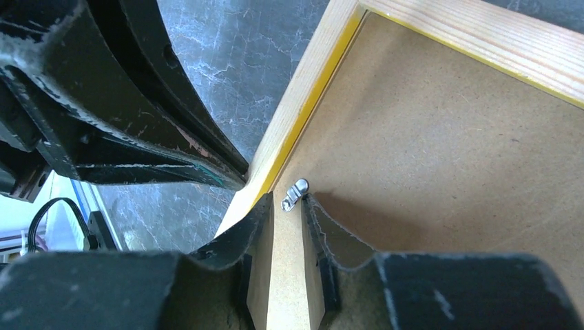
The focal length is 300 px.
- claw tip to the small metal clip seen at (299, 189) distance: 0.9 centimetres
